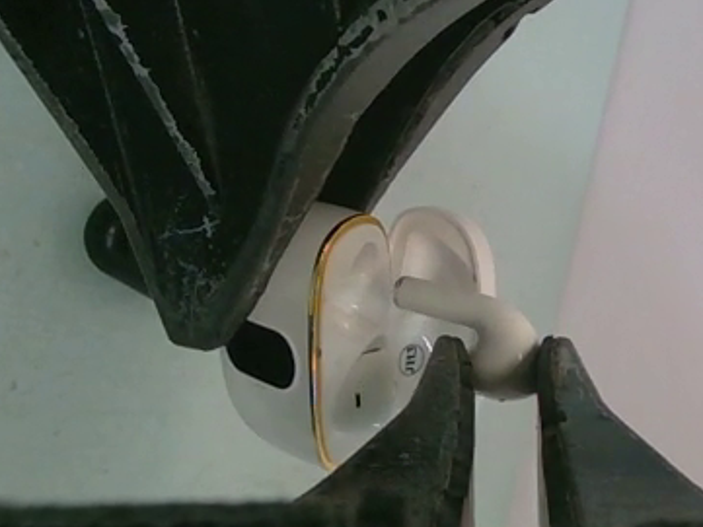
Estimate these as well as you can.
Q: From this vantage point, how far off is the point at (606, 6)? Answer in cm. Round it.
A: 77 centimetres
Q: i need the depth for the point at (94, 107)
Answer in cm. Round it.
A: 15 centimetres
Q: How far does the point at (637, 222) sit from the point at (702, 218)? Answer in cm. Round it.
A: 6 centimetres
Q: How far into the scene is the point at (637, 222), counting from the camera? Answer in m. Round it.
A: 0.77 metres
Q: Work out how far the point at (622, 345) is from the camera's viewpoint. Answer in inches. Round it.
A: 30 inches
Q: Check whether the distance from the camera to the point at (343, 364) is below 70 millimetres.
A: no
